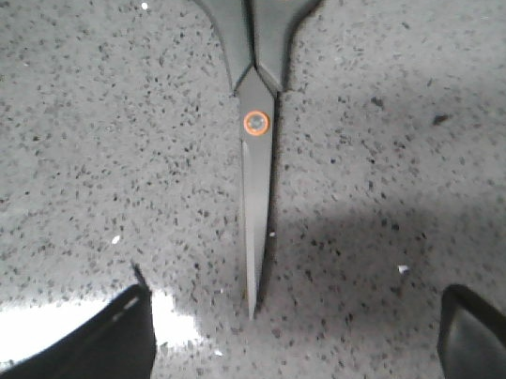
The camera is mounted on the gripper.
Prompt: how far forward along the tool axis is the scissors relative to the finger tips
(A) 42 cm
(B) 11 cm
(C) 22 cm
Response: B

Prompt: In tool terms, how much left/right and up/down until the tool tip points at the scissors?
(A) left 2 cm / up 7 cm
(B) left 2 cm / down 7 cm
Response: A

